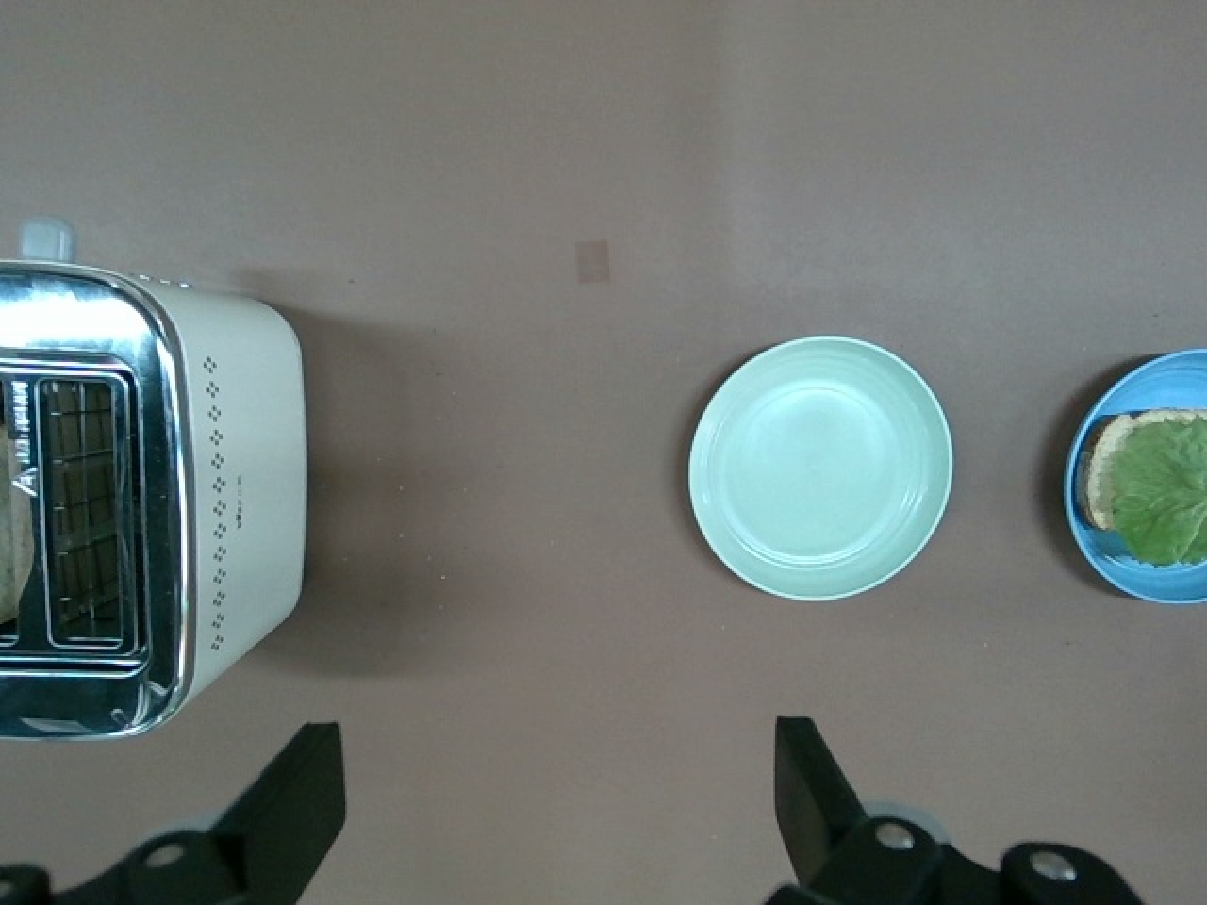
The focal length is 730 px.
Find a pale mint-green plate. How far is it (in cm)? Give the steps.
Pixel: (819, 470)
Opposite edges: (689, 467), (951, 467)
Size in the image = 951 − 689 = 262 px
Actual size ≈ 20.0 cm
Depth = focal length × actual size ÷ size in the image = 730 × 20.0 ÷ 262 = 55.7 cm
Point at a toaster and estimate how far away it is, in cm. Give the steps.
Pixel: (153, 423)
Opposite edges: (152, 279), (152, 726)
Size in the image = 726 − 279 = 447 px
Actual size ≈ 23.7 cm
Depth = focal length × actual size ÷ size in the image = 730 × 23.7 ÷ 447 = 38.7 cm
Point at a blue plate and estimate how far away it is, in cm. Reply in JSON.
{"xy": [1172, 381], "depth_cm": 55.7}
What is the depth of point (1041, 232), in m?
0.55
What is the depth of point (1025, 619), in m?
0.59
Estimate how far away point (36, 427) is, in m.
0.36
